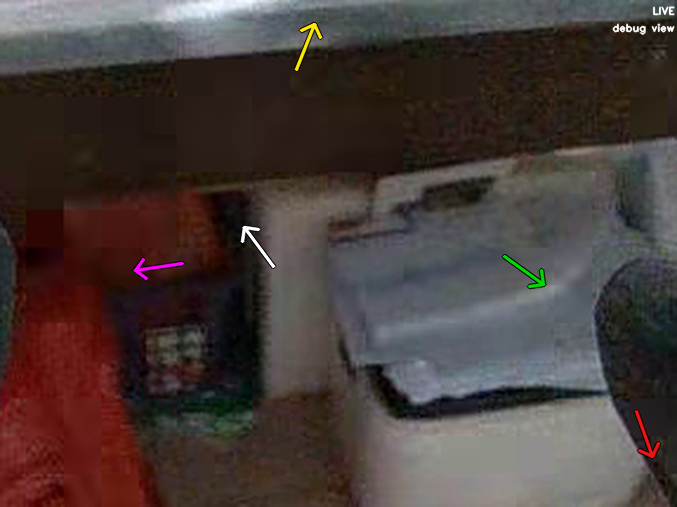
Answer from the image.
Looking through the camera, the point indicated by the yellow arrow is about 30.5 centimetres away.
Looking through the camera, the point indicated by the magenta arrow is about 100.6 centimetres away.
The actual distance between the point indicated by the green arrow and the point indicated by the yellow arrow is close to 67.0 centimetres.
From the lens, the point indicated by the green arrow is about 93.7 centimetres away.
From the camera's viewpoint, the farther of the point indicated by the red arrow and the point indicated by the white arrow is the point indicated by the white arrow.
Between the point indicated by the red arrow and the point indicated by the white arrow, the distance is 94.2 centimetres.
